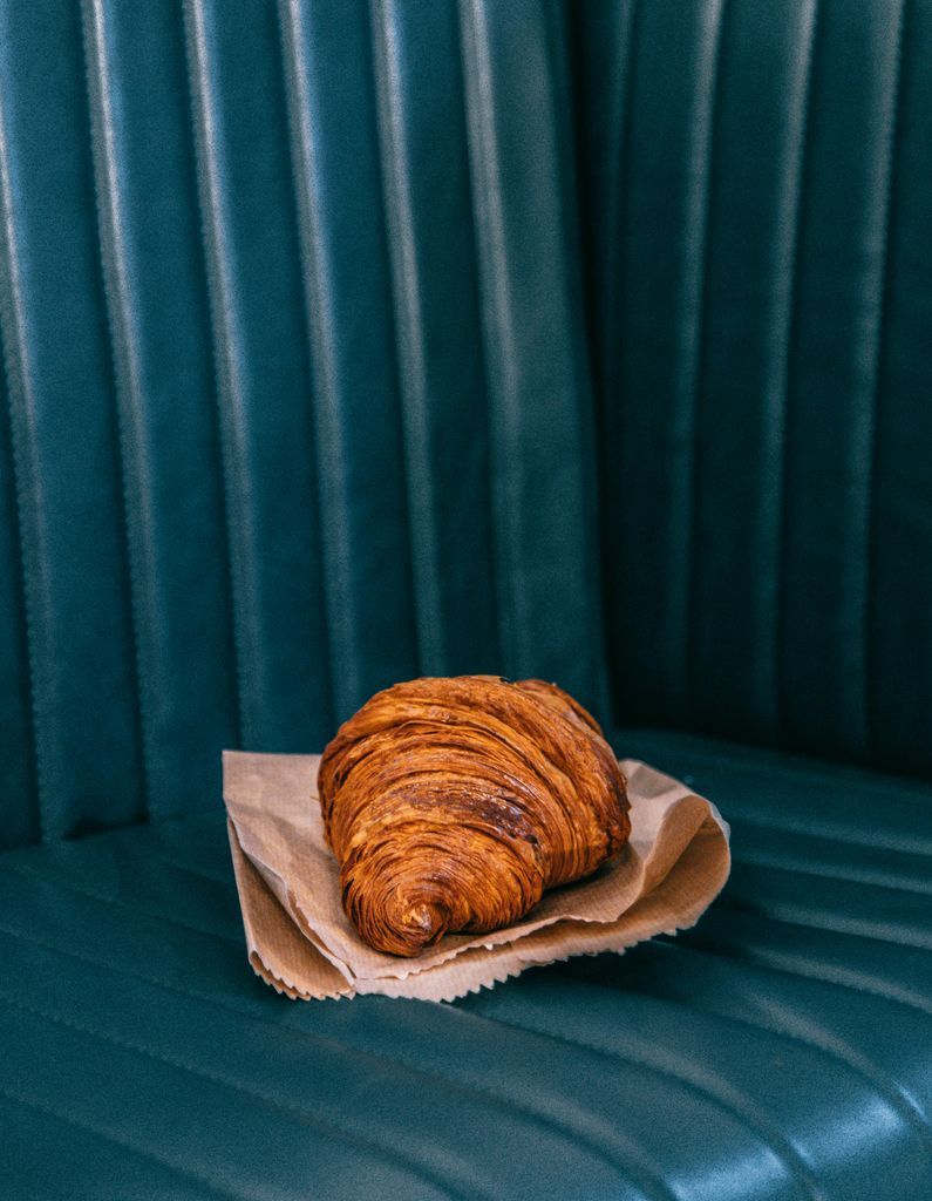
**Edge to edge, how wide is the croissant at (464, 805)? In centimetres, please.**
9.8 cm

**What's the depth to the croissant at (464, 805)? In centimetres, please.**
82.9 cm

